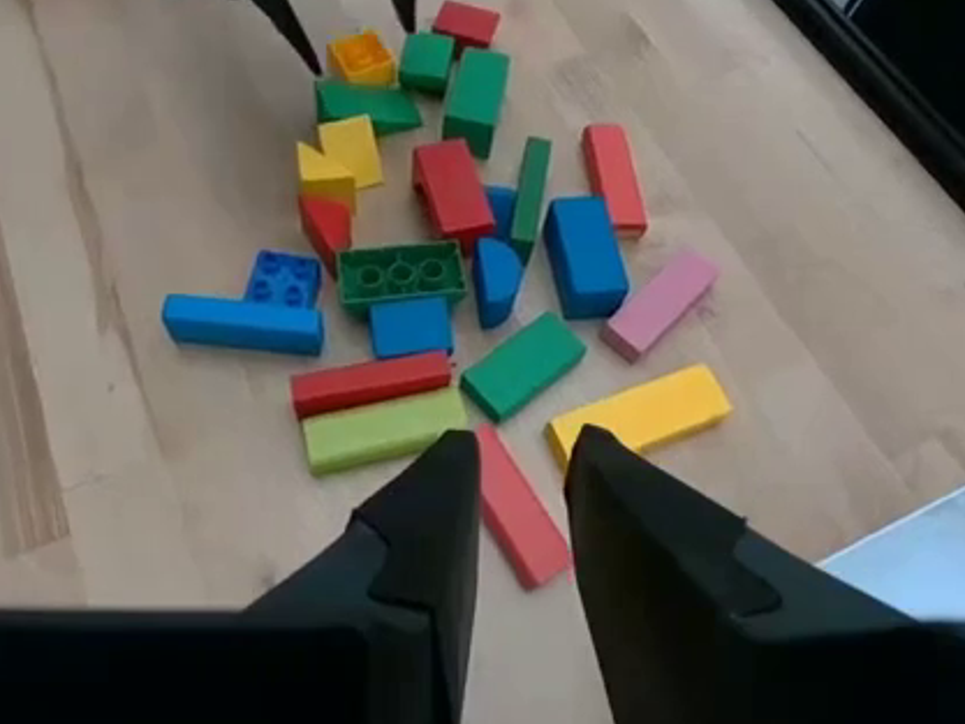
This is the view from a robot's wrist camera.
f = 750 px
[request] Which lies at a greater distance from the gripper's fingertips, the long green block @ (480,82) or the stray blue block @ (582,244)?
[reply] the long green block
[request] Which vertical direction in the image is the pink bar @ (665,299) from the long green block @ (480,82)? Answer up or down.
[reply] down
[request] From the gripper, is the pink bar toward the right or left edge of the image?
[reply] right
